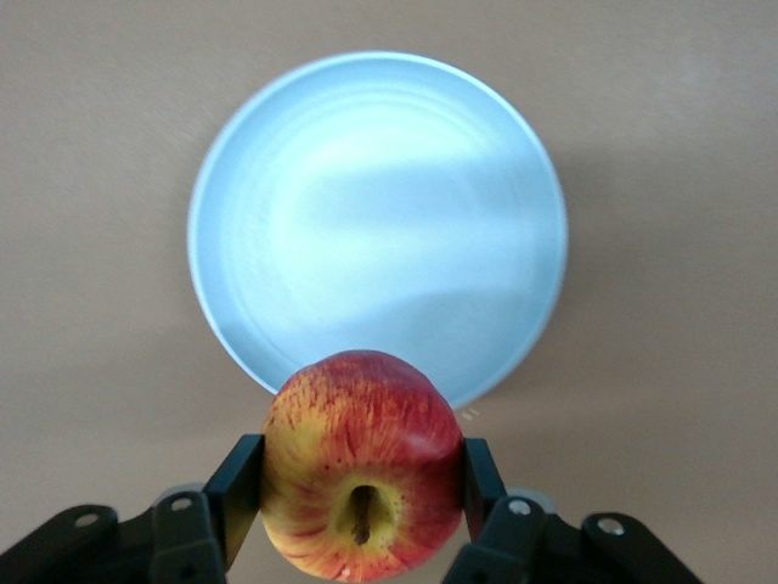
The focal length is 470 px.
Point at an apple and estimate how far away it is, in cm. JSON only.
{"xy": [360, 493], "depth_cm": 15.0}
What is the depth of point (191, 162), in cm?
25.7
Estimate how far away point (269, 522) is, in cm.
14.0
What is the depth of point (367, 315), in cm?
27.9
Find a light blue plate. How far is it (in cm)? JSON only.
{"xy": [379, 206], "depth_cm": 26.2}
